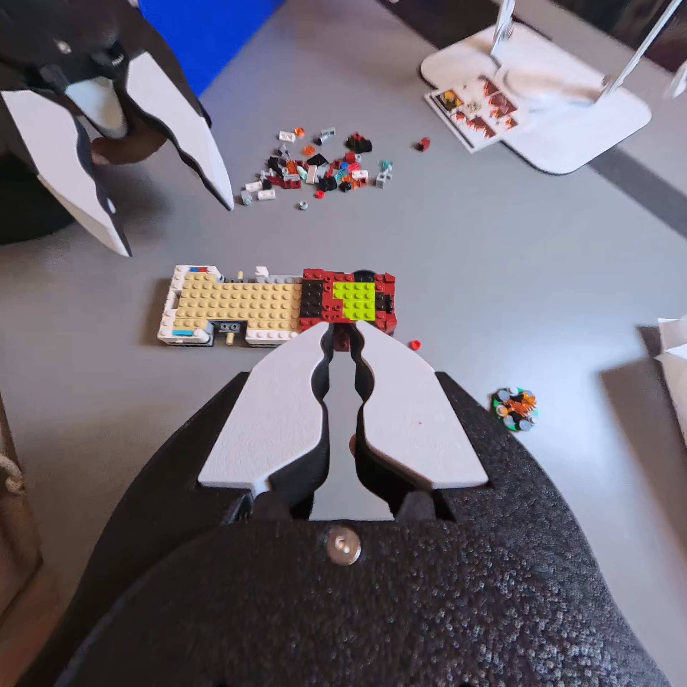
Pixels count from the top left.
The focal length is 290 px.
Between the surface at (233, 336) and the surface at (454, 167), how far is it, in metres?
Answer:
approximately 0.278 metres
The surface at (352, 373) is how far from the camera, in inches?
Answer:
approximately 8.9 inches
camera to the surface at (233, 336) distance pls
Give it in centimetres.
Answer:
approximately 22.7 centimetres
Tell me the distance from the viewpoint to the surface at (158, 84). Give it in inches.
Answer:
approximately 7.1 inches
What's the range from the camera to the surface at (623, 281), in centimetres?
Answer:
approximately 25.1 centimetres
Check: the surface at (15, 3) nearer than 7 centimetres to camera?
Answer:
nope
